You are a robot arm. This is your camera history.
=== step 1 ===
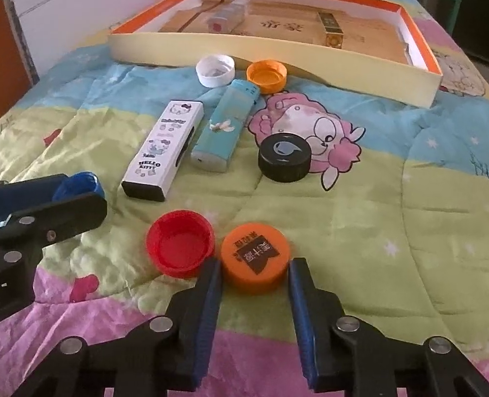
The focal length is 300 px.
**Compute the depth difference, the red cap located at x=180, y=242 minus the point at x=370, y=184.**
-2.3 cm

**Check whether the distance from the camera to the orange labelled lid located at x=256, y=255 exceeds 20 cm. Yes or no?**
No

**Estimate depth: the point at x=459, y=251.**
13.0 cm

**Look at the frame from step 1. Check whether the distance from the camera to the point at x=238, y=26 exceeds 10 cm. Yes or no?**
Yes

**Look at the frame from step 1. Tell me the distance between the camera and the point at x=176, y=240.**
13.9 cm

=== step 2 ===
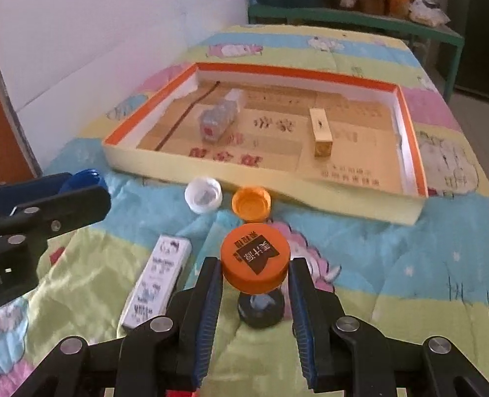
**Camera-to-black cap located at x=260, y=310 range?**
17.5 cm

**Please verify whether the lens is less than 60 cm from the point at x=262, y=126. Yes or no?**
Yes

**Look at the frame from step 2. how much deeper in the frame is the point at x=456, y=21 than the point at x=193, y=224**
115.0 cm

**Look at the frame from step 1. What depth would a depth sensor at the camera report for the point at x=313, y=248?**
13.8 cm

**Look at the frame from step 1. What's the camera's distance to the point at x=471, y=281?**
11.9 cm

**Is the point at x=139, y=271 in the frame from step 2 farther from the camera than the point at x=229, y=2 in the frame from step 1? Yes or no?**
No

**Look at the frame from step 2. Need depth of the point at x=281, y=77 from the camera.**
40.3 cm

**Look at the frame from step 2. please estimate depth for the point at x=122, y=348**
6.7 cm

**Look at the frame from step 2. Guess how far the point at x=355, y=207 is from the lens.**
23.1 cm

